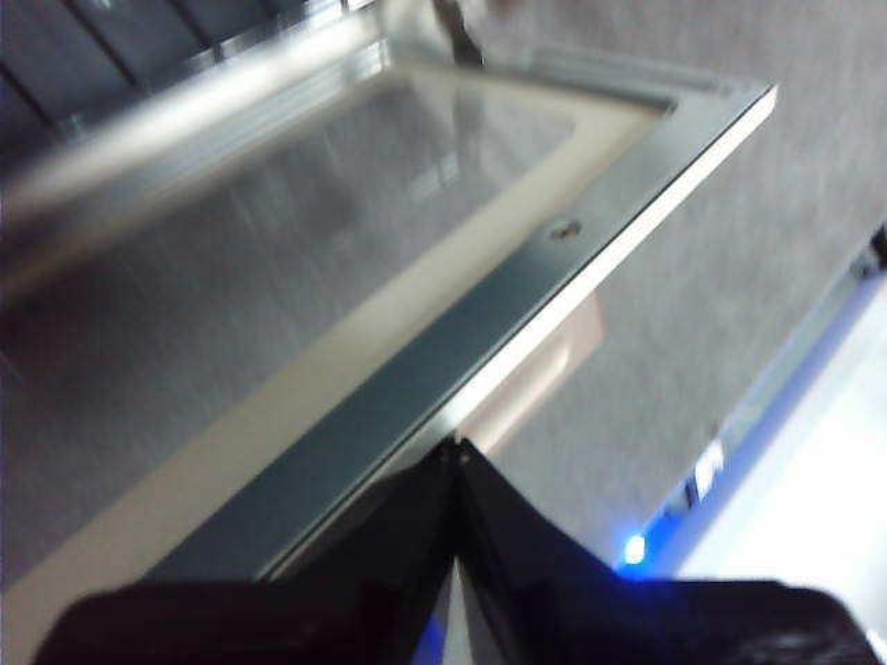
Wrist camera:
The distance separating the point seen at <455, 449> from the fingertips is 0.007 m.
